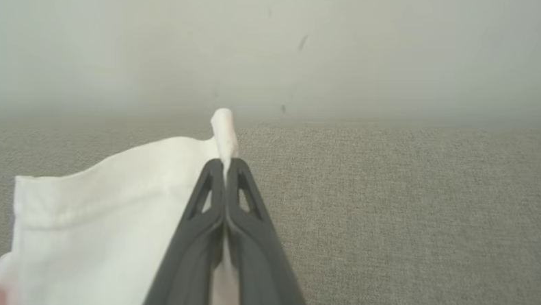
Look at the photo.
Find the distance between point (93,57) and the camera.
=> roughly 42.0 cm
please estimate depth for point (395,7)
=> roughly 31.3 cm
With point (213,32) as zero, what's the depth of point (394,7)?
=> roughly -5.1 cm
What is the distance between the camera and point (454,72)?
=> roughly 34.9 cm
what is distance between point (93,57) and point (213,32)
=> roughly 18.3 cm
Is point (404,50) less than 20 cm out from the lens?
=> nope
